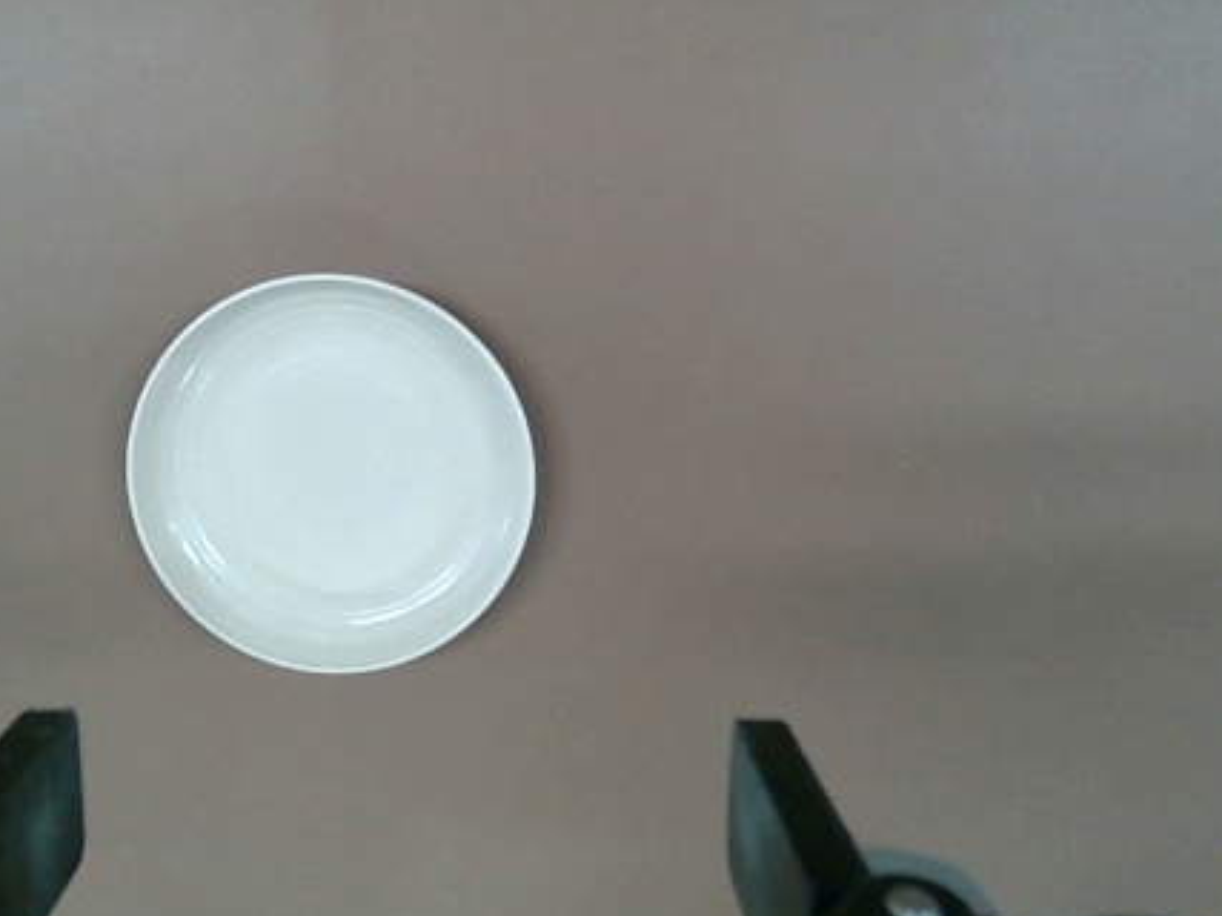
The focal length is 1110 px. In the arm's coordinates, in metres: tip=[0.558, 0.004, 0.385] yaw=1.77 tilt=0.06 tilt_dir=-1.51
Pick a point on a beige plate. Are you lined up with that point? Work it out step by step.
Beige plate: pixel (330, 473)
Where the gripper would land: (506, 382)
Error right in the picture ≈ -0.088 m
Error up in the picture ≈ -0.047 m
Picture right, in the arm's axes = (cos(yaw), sin(yaw)) = (cos(1.77), sin(1.77)) = (-0.198, 0.980)
Picture up, in the arm's axes = (-sin(yaw), cos(yaw)) = (-0.980, -0.198)
Move = error right * picture right + error up * picture up = -0.088 * (-0.198, 0.980) + (-0.047) * (-0.980, -0.198) = (0.063, -0.077) m
Target = tip + move = (0.558, 0.004) + (0.063, -0.077) = (0.621, -0.073) m
Distance to move = sqrt(0.063^2 + (-0.077)^2) = 0.099 m
Lined up (within 0.02 m)? 0.099 >= 0.02, so no
